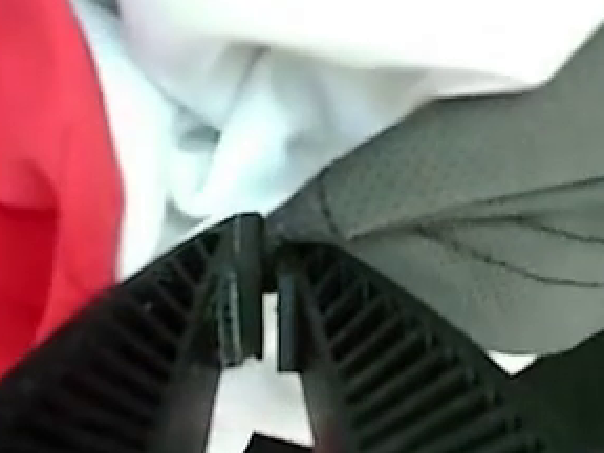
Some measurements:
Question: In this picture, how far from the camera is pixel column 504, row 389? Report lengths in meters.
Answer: Approximately 0.102 metres

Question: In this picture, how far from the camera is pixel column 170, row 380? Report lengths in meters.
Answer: Approximately 0.105 metres

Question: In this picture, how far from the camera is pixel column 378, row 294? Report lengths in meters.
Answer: Approximately 0.119 metres

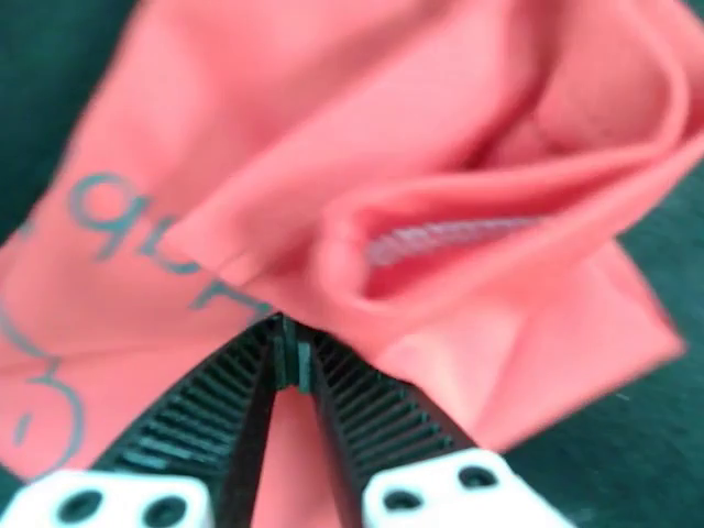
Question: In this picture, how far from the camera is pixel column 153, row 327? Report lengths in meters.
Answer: Approximately 0.135 metres

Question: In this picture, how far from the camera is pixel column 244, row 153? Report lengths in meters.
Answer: Approximately 0.128 metres

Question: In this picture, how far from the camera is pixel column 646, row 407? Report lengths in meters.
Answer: Approximately 0.141 metres

